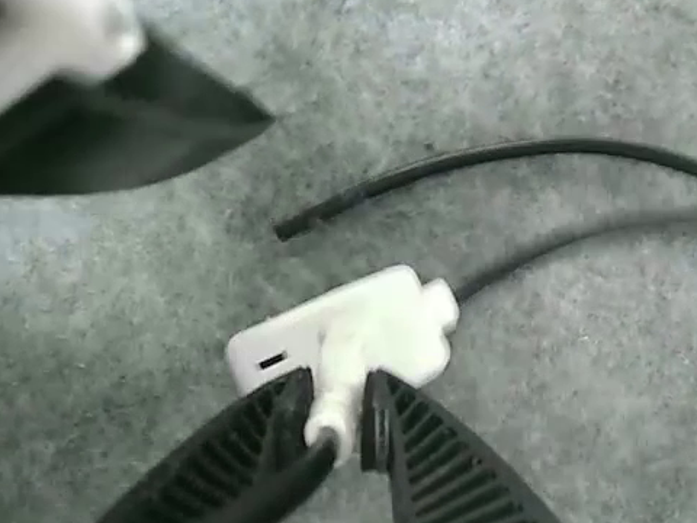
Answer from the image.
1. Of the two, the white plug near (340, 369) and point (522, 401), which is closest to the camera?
the white plug near (340, 369)
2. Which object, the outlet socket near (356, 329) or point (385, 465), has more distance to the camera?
the outlet socket near (356, 329)
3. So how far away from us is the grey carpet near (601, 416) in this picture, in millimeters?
172 mm
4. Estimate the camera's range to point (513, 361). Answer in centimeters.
17.3 cm
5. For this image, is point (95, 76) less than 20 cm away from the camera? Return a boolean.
true
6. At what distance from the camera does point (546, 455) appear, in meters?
0.170 m
